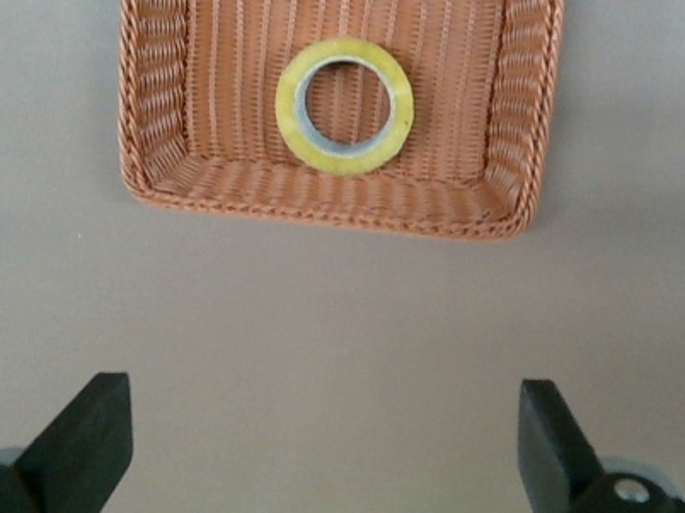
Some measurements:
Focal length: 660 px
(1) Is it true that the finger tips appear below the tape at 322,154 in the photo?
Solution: yes
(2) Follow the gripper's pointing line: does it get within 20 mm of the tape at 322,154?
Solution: no
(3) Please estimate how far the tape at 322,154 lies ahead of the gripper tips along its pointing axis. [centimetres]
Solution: 38.4 cm
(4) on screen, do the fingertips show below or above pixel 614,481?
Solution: above
